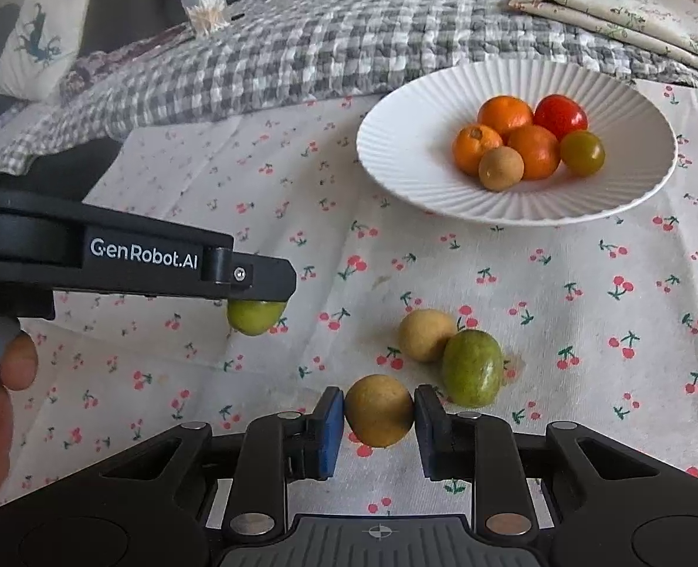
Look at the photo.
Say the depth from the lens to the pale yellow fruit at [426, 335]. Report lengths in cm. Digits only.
20.0

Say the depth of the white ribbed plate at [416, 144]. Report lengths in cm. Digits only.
30.1

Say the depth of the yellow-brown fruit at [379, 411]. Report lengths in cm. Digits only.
12.6

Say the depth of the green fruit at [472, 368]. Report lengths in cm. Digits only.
17.9

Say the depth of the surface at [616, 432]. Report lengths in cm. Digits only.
15.6

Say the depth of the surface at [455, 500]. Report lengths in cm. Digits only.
16.1

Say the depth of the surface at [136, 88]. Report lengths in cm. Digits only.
53.0

